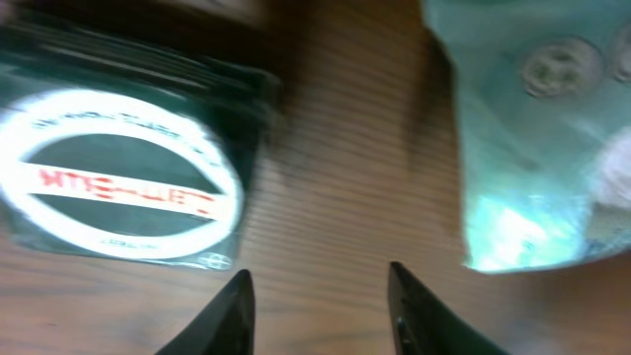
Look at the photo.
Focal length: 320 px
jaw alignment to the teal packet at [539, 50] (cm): 4.7 to the right, then 6.7 up
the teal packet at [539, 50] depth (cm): 6.6
